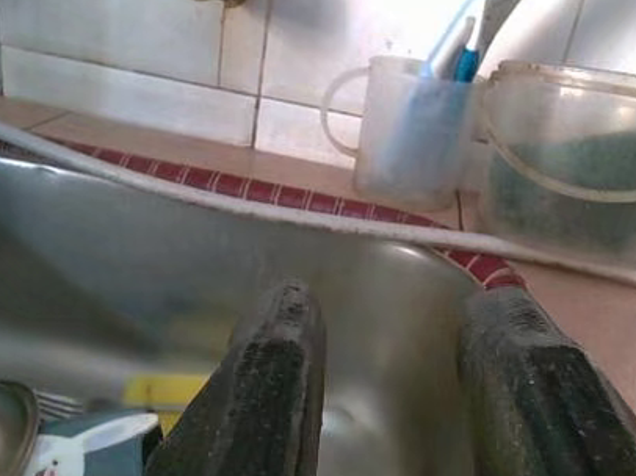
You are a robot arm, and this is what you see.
The camera depth at the spot at pixel (154, 392) is 387 mm.
A straight line from the spot at pixel (527, 465) to the spot at pixel (44, 326) would be 408 mm long.
Of the spot at pixel (527, 465) and the spot at pixel (284, 135), the one nearer the lens is the spot at pixel (527, 465).
The spot at pixel (88, 209) and the spot at pixel (276, 168) are 120 mm apart.
Of the spot at pixel (77, 440) and the spot at pixel (88, 209), the more distant from the viewpoint is the spot at pixel (88, 209).
Taking depth into account, the spot at pixel (77, 440) and the spot at pixel (154, 392) are 99 mm apart.
The distance between the camera and the spot at pixel (276, 168) comes out to 424 mm.
From the lens, the spot at pixel (44, 326) is about 417 mm away.
